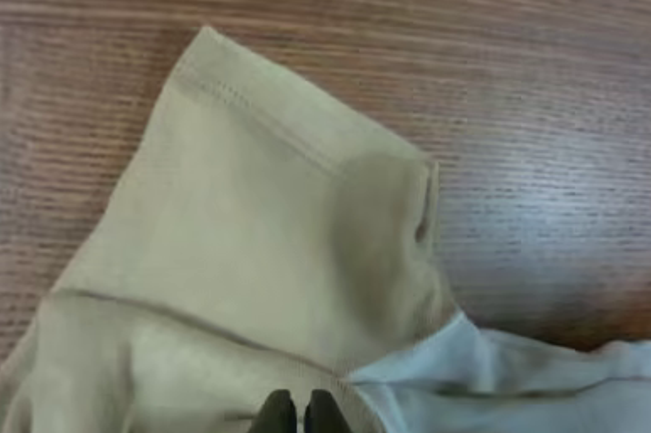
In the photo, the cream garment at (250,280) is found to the left of the gripper.
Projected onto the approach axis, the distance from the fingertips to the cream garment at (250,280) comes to 5 cm.
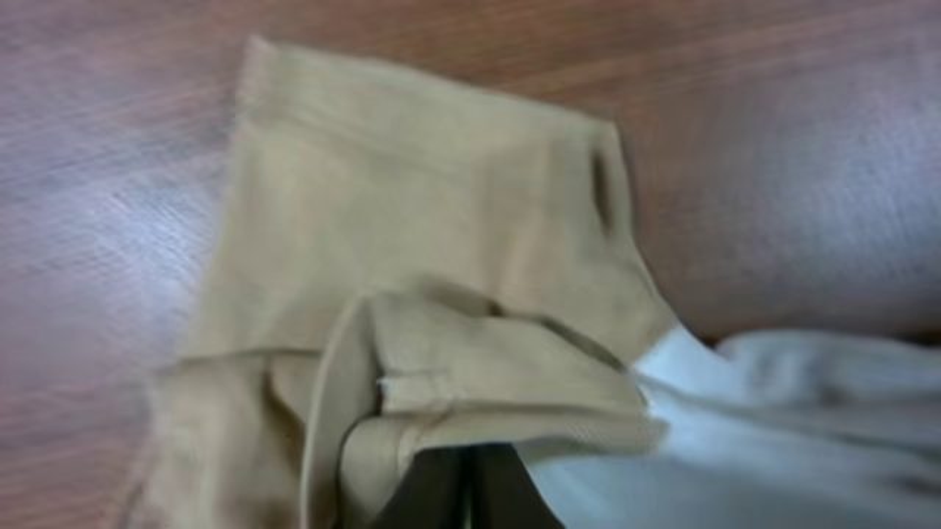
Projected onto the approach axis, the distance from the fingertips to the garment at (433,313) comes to 2 cm.
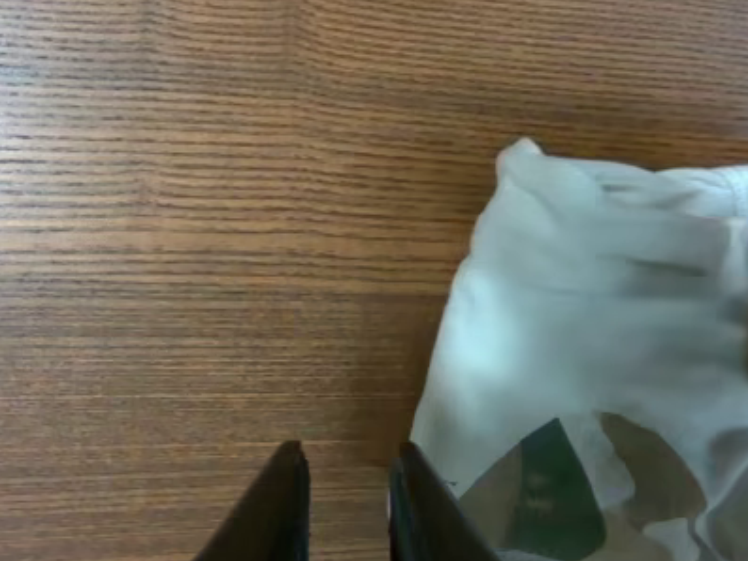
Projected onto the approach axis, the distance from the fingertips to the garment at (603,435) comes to 6 cm.
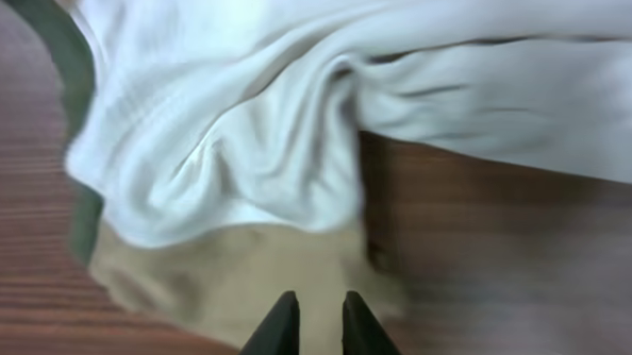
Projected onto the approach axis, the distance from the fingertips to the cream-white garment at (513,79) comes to 6 cm.
